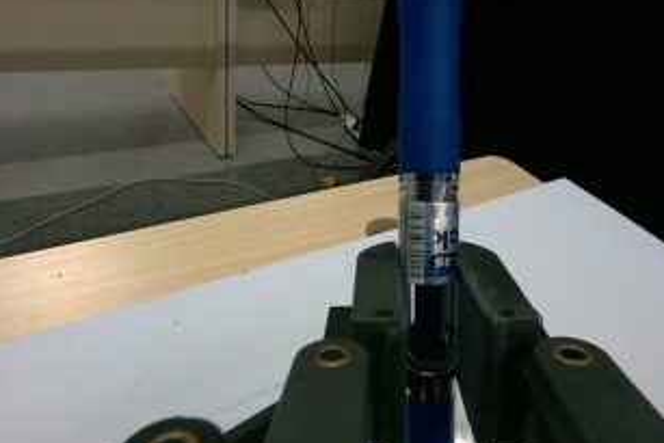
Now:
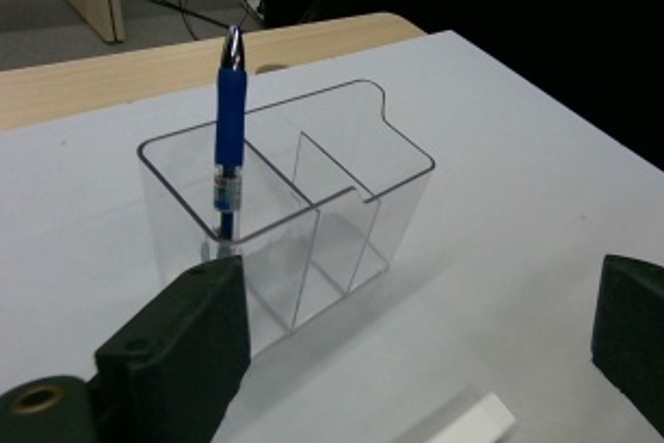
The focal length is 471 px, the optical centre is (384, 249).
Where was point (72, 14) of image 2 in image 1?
[193, 130]
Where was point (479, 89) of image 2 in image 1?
[603, 250]
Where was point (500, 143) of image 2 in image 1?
[637, 321]
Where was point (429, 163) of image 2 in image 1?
hidden
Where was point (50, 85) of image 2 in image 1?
[171, 245]
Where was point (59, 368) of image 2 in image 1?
out of view
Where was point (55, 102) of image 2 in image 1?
[173, 265]
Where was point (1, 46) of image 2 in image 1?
[133, 159]
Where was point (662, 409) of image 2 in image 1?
on the gripper
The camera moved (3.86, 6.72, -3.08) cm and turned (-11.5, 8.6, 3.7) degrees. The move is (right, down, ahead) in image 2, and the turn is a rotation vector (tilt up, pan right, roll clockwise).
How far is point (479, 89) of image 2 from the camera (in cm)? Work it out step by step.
In image 1: (603, 250)
Lens distortion: small
Corrected for the turn = (603, 250) rotated by (11.5, -8.6, -3.7) degrees = (522, 145)
Parallax in y = 145 - 89 = 56 px
Pixels from centre = 145 - 249 = -104 px
Depth = (focal length · move down - pixels from centre · move ahead) / parallax = (471 · 6.72 - (-104) · (-3.08)) / 56 = (3165.12 - 320.32) / 56 = 2844.8 / 56 = 50.8 cm
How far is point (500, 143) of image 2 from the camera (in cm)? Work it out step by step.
In image 1: (637, 321)
Lens distortion: small
Corrected for the turn = (637, 321) rotated by (11.5, -8.6, -3.7) degrees = (551, 211)
Parallax in y = 211 - 143 = 68 px
Pixels from centre = 211 - 249 = -38 px
Depth = (focal length · move down - pixels from centre · move ahead) / parallax = (471 · 6.72 - (-38) · (-3.08)) / 68 = (3165.12 - 117.04) / 68 = 3048.08 / 68 = 44.8 cm
